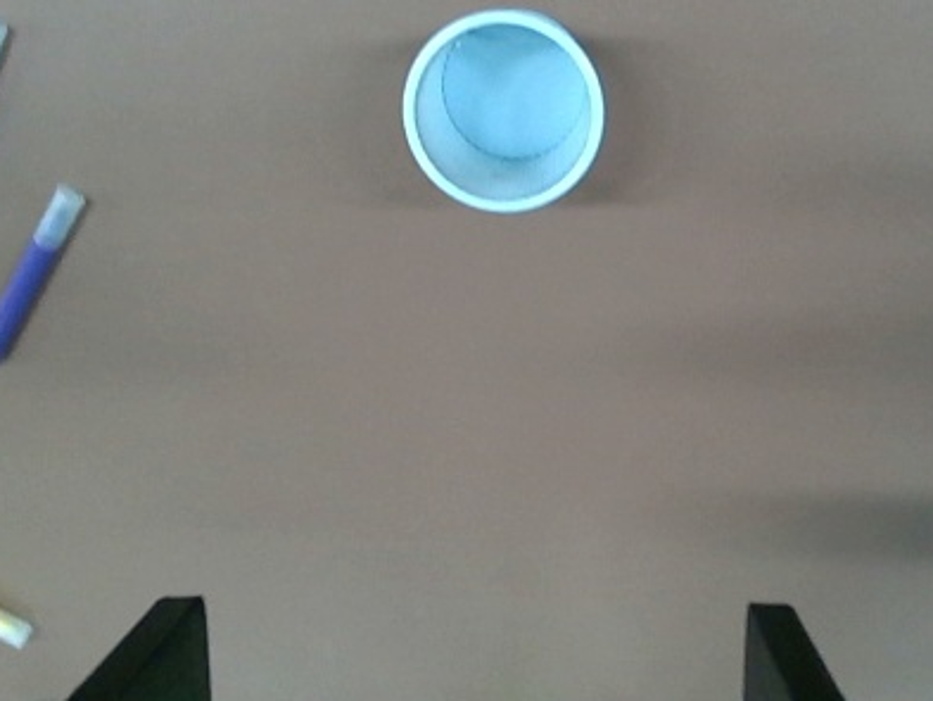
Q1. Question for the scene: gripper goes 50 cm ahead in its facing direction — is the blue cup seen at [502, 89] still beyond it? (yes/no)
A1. No

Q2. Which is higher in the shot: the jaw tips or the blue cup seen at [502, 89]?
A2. The blue cup seen at [502, 89]

